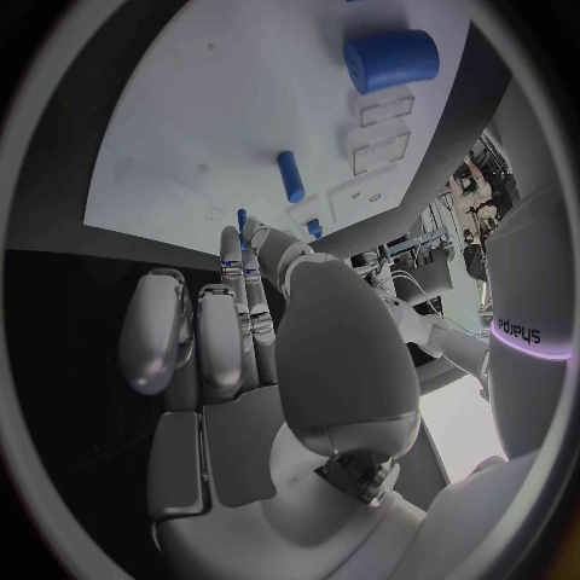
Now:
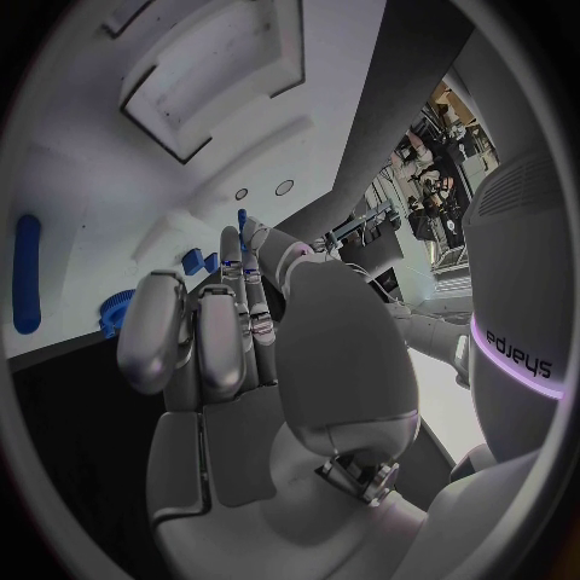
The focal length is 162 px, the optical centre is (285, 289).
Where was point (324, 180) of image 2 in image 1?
[394, 198]
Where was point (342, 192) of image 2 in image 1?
[404, 209]
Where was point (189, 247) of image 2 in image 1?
[314, 216]
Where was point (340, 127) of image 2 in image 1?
[409, 169]
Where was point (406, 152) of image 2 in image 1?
[466, 182]
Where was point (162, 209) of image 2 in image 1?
[319, 188]
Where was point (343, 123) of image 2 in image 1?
[411, 168]
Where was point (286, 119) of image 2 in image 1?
[386, 164]
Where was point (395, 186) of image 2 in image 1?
[453, 216]
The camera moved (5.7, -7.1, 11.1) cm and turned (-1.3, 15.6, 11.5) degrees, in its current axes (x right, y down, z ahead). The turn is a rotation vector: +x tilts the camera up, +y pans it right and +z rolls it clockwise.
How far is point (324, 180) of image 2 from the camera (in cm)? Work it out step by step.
Same point in image 1: (394, 198)
Lens distortion: too large to triangulate
Estimated depth ≈ 20.4 cm
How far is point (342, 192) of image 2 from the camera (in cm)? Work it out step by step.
Same point in image 1: (404, 209)
Lens distortion: too large to triangulate
Estimated depth ≈ 30.5 cm
